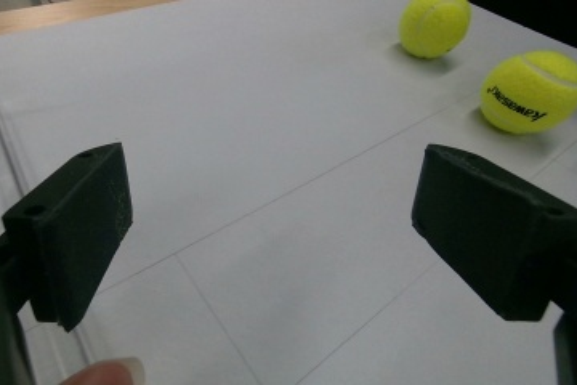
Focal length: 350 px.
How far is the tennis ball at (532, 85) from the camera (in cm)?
27.6
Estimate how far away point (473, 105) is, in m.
0.332
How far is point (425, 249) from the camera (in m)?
0.218
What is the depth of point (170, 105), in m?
0.284
